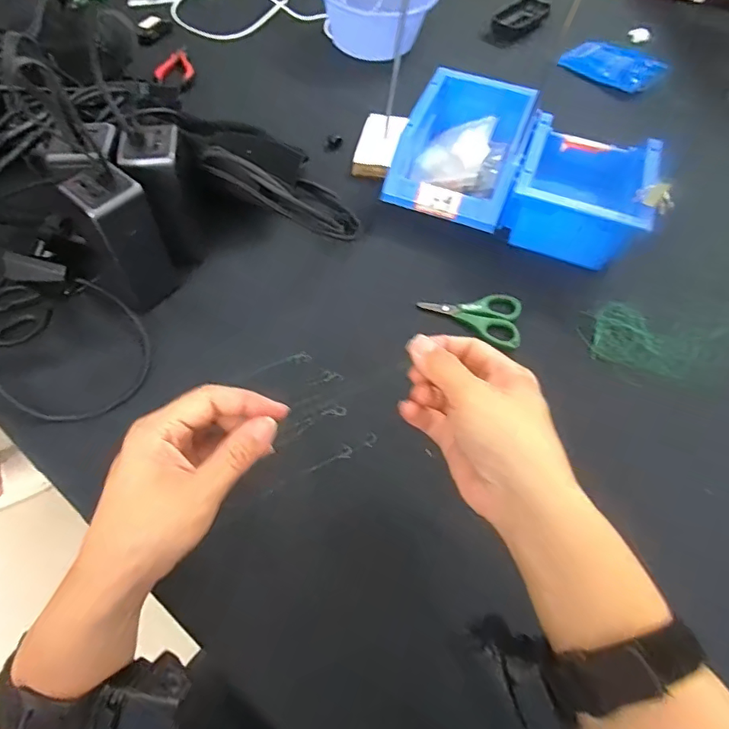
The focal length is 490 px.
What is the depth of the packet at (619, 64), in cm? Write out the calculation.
Endpoints: (565, 51), (658, 81)
Actual span ≈ 14.2 cm
Apparent span = √((658 - 565)² + (81 - 51)²) = 98 px
Depth = focal length · actual span / apparent span = 490 · 14.2 / 98 = 71.0 cm
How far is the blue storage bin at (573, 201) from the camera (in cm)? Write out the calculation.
Endpoints: (515, 181), (656, 217)
Actual span ≈ 15.8 cm
Apparent span = √((656 - 515)² + (217 - 181)²) = 146 px
Depth = focal length · actual span / apparent span = 490 · 15.8 / 146 = 53.0 cm
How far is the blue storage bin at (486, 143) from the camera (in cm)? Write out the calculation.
Endpoints: (480, 76), (438, 218)
Actual span ≈ 16.8 cm
Apparent span = √((480 - 438)² + (218 - 76)²) = 148 px
Depth = focal length · actual span / apparent span = 490 · 16.8 / 148 = 55.6 cm
